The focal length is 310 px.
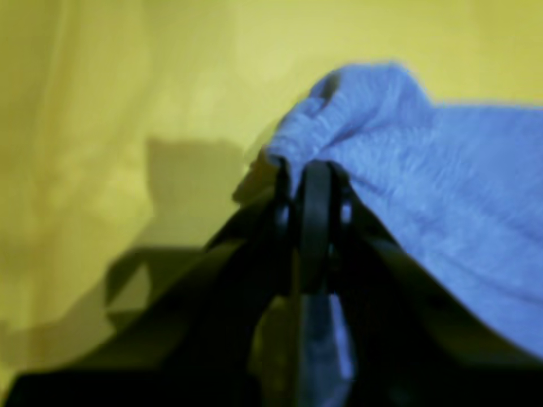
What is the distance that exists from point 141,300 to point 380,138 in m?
0.122

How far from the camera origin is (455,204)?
0.144 meters

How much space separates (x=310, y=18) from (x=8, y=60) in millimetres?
133

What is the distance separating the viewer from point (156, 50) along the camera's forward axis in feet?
0.473

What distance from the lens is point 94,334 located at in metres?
0.120

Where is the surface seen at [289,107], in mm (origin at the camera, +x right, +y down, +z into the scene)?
(9, -45, 144)

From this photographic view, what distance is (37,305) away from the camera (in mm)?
120

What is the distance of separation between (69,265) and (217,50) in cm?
11.0

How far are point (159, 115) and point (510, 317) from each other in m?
0.193

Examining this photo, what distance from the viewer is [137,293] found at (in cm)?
12.4

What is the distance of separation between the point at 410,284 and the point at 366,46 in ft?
0.445

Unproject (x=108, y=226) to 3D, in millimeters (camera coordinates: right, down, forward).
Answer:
(-63, 9, 128)

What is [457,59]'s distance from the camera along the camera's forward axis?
0.160 meters

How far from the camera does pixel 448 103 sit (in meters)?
0.156

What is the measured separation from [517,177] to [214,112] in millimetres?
165

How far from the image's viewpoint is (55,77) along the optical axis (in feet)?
0.451

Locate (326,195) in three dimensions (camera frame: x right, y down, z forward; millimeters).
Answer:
(18, -3, 96)

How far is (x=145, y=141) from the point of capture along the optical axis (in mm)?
136
